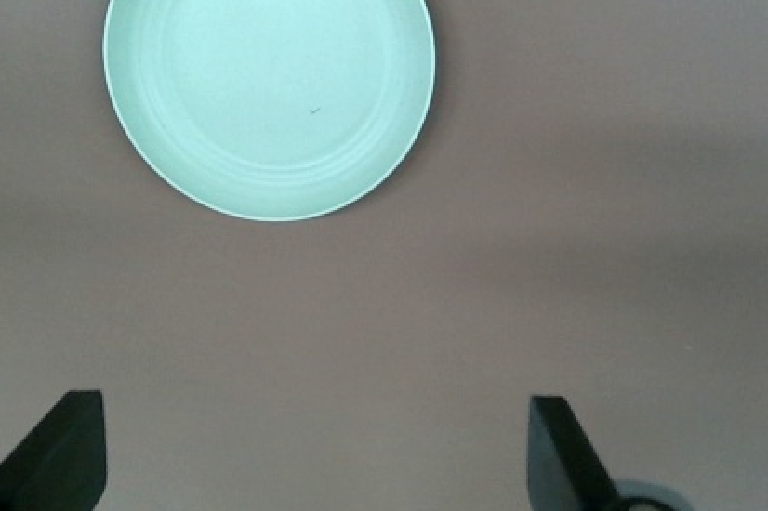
**What vertical offset, in the gripper frame, lies between the plate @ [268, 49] and the gripper's approach axis in cm?**
Up: 9.0 cm.

**How far is the plate laterally from where the fingertips are in cm?**
Left: 5.8 cm.

**Along the gripper's pointing direction, how far is the fingertip plane from the plate in cm?**
35.5 cm.

